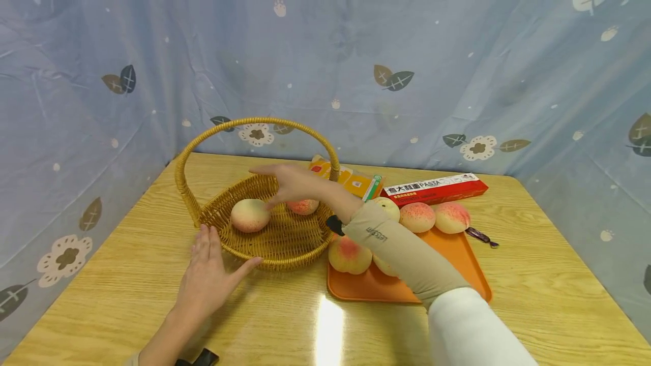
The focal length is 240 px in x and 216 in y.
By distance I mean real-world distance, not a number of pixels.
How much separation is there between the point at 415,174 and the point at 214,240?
54.5 cm

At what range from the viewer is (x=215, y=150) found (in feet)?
2.29

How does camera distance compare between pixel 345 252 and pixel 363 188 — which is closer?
pixel 345 252

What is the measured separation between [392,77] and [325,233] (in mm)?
405

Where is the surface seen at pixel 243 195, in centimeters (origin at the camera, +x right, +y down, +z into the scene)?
(-18.4, 3.0, 53.5)

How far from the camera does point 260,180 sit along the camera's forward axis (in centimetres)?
54.0

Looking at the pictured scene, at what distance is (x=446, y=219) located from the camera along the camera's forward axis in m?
0.49

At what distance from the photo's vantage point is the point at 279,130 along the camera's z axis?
2.122 ft

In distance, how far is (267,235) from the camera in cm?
49.8

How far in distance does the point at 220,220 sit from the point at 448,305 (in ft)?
1.42

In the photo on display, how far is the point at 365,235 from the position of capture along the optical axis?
0.31 m

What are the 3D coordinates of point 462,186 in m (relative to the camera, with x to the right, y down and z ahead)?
(0.357, 0.010, 0.613)

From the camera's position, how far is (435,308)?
0.847 feet

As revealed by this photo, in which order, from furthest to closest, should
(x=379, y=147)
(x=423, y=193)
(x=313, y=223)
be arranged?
(x=379, y=147) → (x=423, y=193) → (x=313, y=223)

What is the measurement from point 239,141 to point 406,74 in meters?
0.46

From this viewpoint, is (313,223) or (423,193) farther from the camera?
(423,193)

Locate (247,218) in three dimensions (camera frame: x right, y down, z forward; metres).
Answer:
(-0.147, 0.073, 0.451)

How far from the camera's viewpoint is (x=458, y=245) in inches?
20.09

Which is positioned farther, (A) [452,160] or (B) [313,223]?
(A) [452,160]

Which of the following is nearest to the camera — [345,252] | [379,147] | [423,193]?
[345,252]

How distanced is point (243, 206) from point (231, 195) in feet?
0.21

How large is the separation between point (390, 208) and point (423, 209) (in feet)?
0.22

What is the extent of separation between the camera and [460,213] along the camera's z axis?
0.49m
